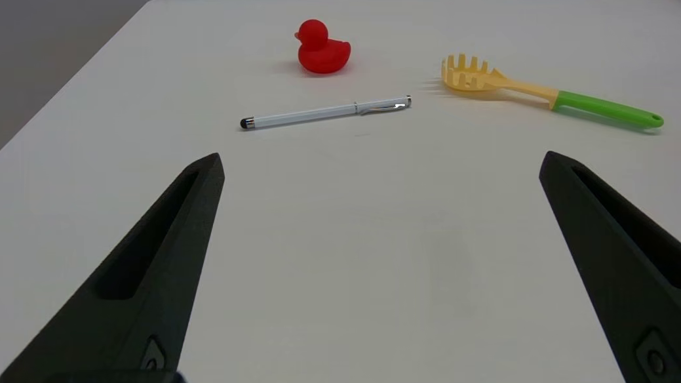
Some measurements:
Sorting the image centre and the green handle by x ascending, which comes first, the centre or the object?
=> the centre
If someone accidentally deleted half the image and the green handle vanished, which half went, left or right?
=> right
